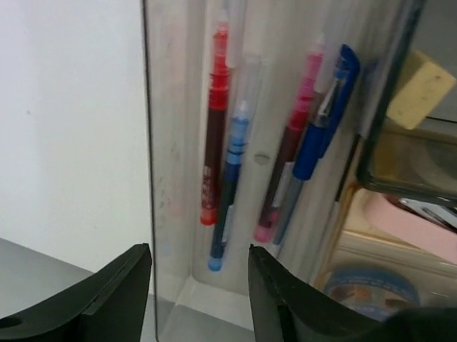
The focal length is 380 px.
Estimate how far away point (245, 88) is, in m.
0.184
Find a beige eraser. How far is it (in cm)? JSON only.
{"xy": [424, 83], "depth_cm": 12.8}
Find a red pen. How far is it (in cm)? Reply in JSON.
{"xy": [219, 78], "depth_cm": 18.2}
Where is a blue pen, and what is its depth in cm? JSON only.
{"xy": [321, 130], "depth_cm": 17.6}
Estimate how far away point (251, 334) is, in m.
0.297
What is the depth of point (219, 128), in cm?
19.7
